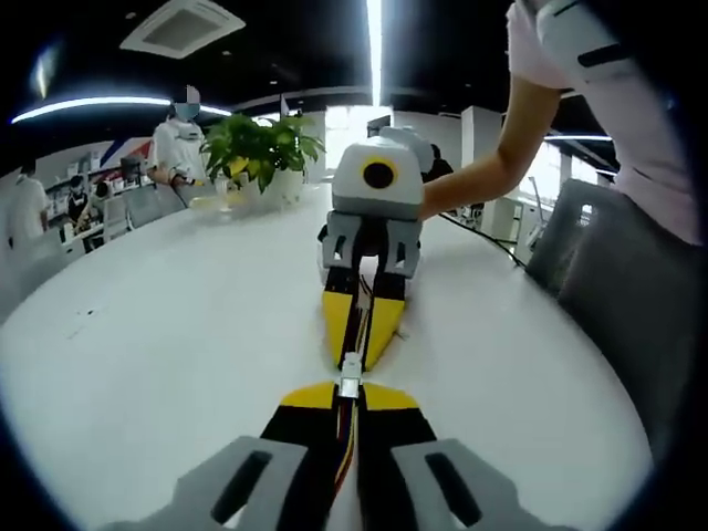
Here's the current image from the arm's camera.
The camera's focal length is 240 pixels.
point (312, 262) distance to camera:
0.301 meters
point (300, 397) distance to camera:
0.088 meters
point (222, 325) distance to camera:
0.175 meters
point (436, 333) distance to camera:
0.172 meters
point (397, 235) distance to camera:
0.191 meters
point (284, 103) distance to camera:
1.629 meters
